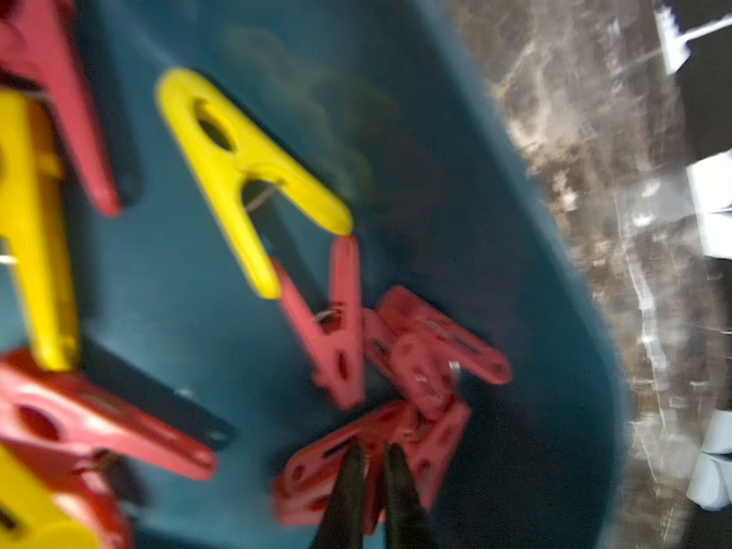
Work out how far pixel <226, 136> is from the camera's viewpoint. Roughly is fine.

9 cm

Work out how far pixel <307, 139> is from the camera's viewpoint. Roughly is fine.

9 cm

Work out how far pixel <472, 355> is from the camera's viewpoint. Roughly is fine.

12 cm

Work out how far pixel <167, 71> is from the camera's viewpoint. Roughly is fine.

8 cm

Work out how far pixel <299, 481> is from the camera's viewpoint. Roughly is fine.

10 cm

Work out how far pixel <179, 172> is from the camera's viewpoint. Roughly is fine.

9 cm

